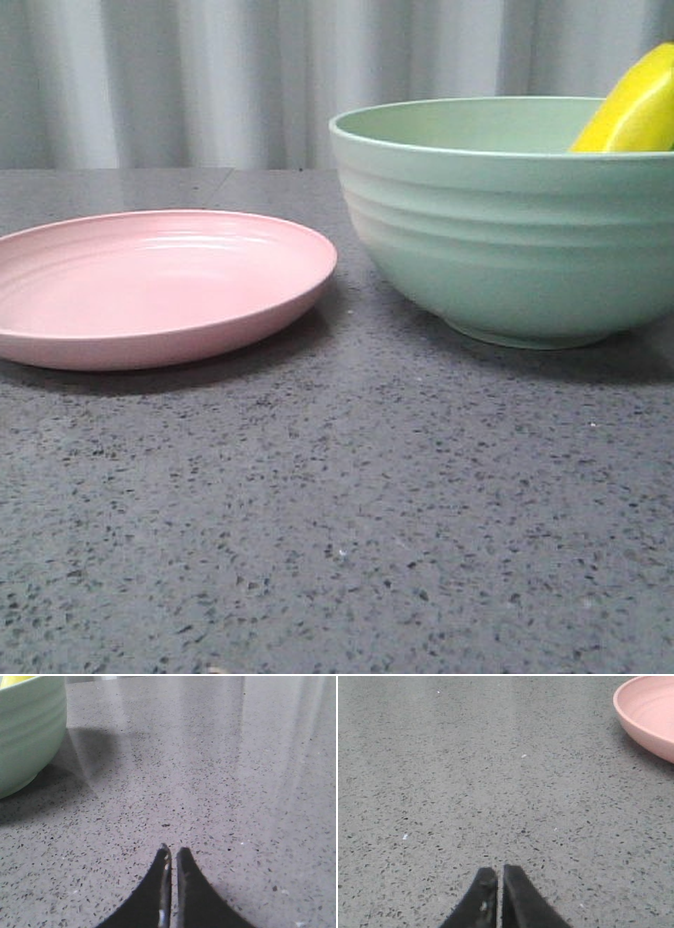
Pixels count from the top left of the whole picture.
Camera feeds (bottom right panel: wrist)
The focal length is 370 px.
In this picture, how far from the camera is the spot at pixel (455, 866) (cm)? Approximately 20cm.
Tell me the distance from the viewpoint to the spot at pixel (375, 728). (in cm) Approximately 37cm.
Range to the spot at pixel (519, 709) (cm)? Approximately 39cm.
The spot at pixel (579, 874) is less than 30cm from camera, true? Yes.
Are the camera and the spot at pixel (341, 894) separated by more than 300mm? No.
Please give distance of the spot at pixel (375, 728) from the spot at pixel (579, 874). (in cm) Approximately 27cm.
